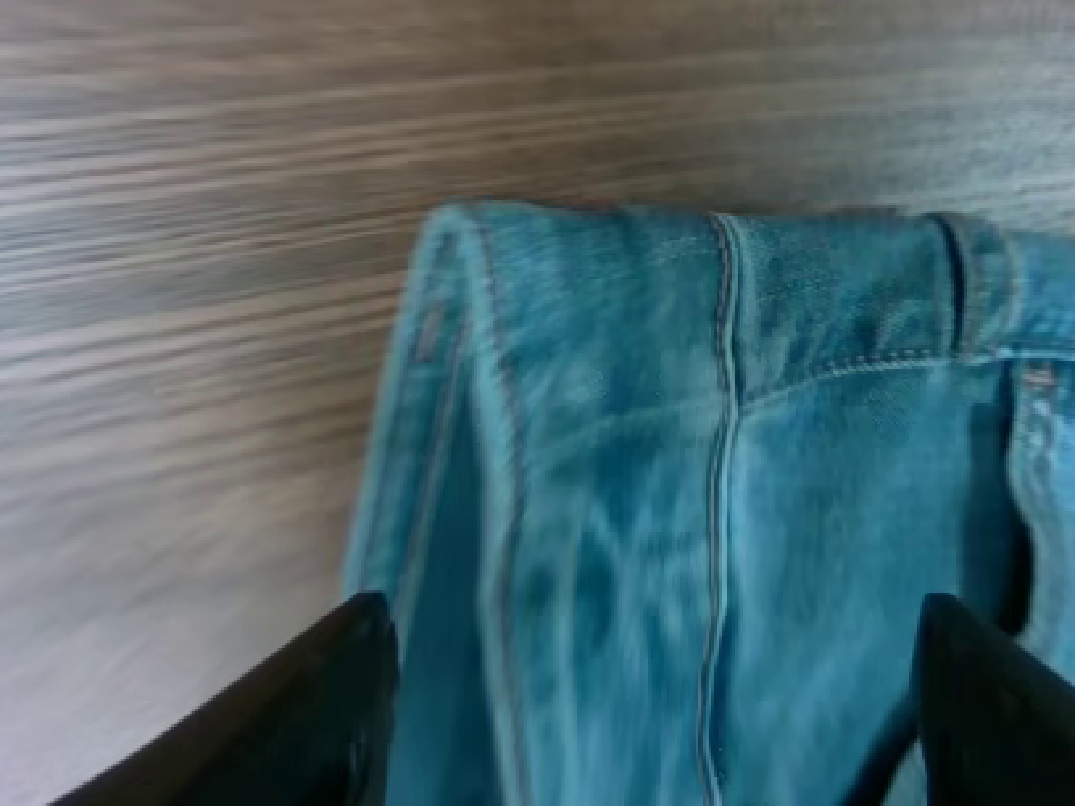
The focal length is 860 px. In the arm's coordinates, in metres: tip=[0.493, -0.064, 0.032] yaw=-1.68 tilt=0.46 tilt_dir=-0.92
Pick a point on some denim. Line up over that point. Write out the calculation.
Denim: pixel (741, 422)
Going straight down, the gripper lands at: (580, 533)
Offset right in the image ~ 0.026 m
Offset up in the image ~ 0.015 m
Image right, in the arm's axes = (cos(yaw), sin(yaw)) = (cos(-1.68), sin(-1.68)) = (-0.109, -0.994)
Image up, in the arm's axes = (-sin(yaw), cos(yaw)) = (0.994, -0.109)
Move = offset right * image right + offset up * image up = 0.026 * (-0.109, -0.994) + 0.015 * (0.994, -0.109) = (0.012, -0.027) m
New position = tip + move = (0.493, -0.064) + (0.012, -0.027) = (0.505, -0.091) m
Distance to move = sqrt(0.012**2 + (-0.027)**2) = 0.030 m
Lined up before moving (within 0.02 m)? 0.030 >= 0.02, so no
